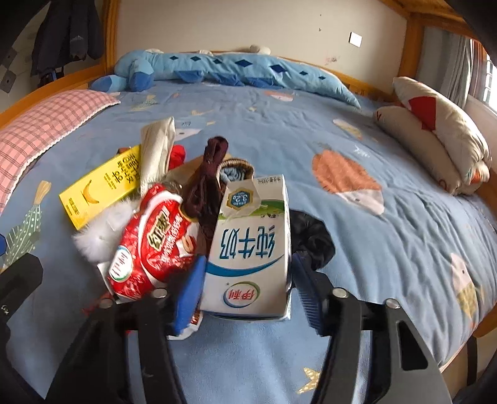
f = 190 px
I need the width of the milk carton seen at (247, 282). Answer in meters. Approximately 0.051 meters
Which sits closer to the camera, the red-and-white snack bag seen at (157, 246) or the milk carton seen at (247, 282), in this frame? The milk carton
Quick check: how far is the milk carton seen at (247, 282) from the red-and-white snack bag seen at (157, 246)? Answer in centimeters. Approximately 6.8 centimeters
